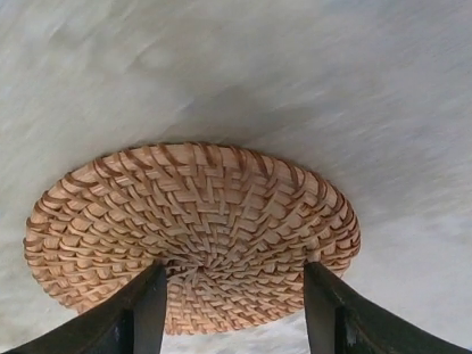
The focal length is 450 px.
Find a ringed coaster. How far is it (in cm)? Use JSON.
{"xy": [234, 219], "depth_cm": 13.1}
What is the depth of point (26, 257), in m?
0.140
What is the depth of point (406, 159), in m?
0.125
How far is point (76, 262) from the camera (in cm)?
14.2
